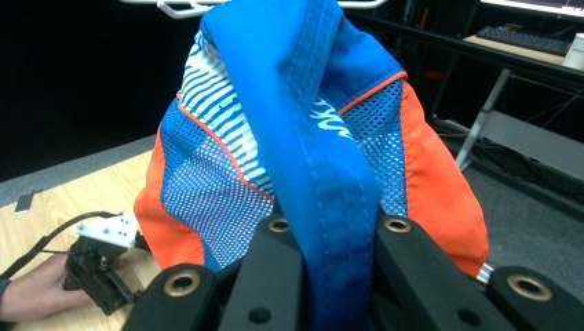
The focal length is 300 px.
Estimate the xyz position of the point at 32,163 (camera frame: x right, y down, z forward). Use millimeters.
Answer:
(-1128, -7, 1293)

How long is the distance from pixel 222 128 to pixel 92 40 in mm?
1459

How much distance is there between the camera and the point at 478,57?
956 millimetres

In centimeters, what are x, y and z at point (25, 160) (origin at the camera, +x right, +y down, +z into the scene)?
(-113.8, -1.9, 127.2)

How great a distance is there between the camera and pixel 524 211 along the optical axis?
59.77 inches

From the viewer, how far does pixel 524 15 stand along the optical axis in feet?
4.59

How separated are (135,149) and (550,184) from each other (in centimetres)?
228.7

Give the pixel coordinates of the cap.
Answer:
(324, 228)

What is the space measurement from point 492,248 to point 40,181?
6.565 ft

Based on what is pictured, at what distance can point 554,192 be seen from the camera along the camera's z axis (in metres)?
1.65

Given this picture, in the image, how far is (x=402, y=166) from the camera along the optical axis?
105 mm

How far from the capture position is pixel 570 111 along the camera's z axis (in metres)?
1.55

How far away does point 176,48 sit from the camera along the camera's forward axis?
1.48m

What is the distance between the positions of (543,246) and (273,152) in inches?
69.24

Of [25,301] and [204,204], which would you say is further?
[25,301]

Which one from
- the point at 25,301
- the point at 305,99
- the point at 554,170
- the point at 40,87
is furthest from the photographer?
the point at 554,170

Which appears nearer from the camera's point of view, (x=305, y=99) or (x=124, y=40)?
(x=305, y=99)

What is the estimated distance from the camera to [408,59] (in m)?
2.00
